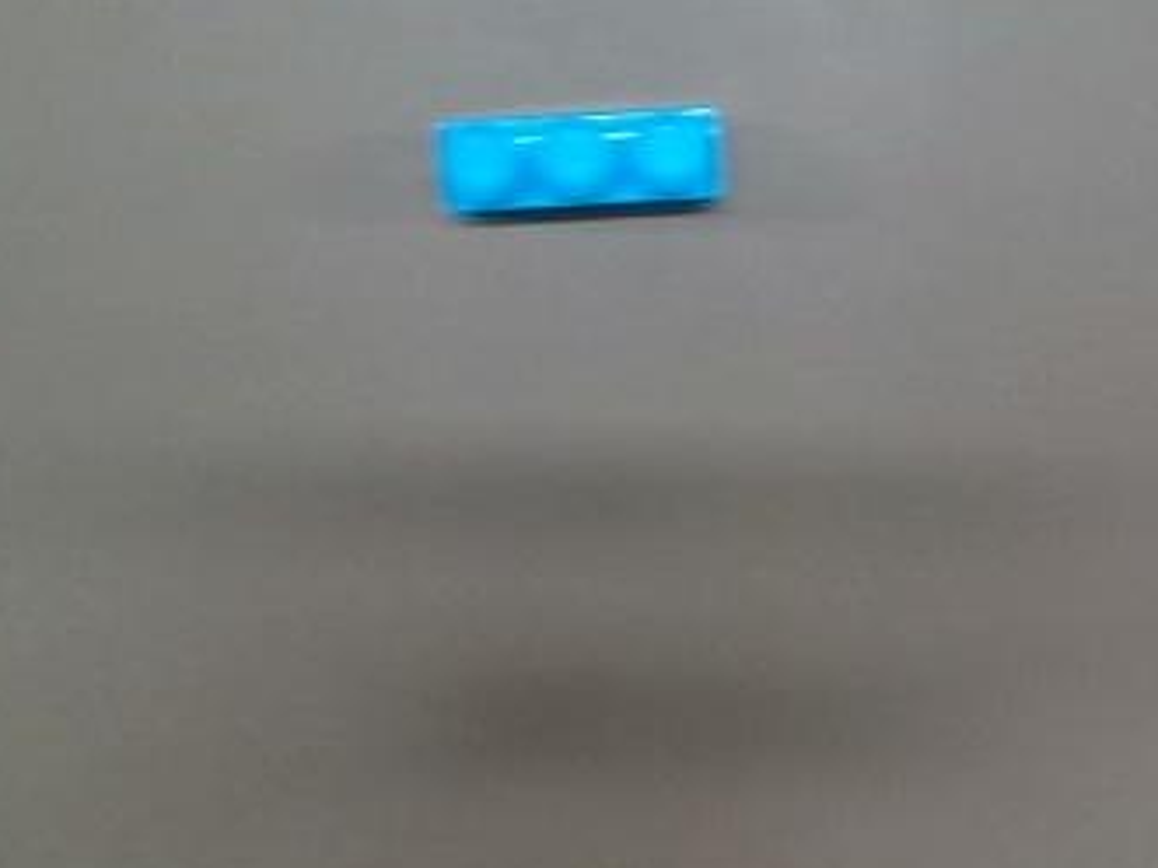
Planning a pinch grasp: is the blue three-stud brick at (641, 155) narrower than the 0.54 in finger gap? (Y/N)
N.
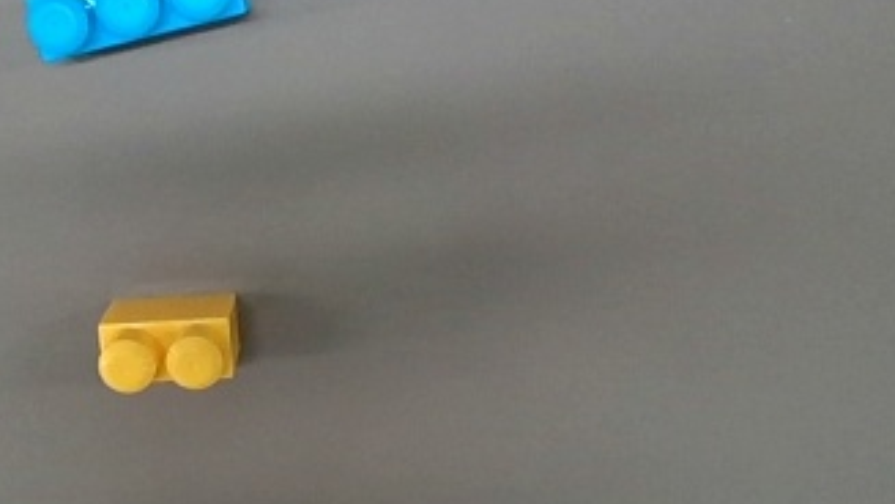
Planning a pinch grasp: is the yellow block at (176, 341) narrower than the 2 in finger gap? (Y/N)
N.
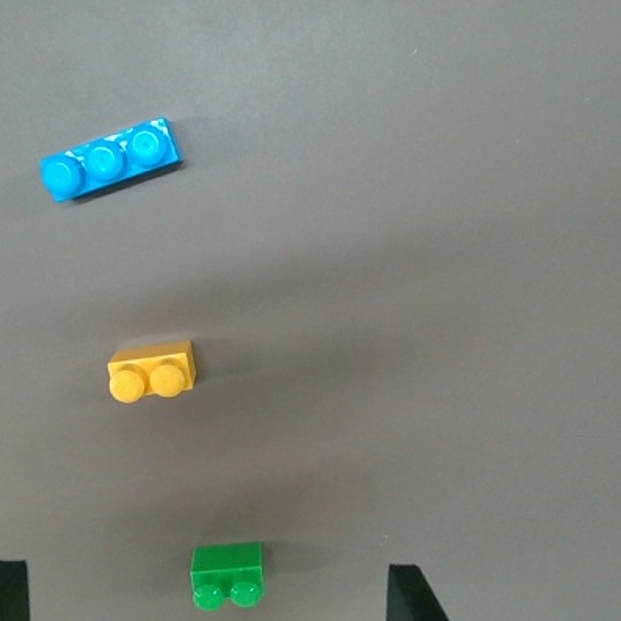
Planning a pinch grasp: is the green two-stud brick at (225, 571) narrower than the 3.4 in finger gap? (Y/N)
Y.
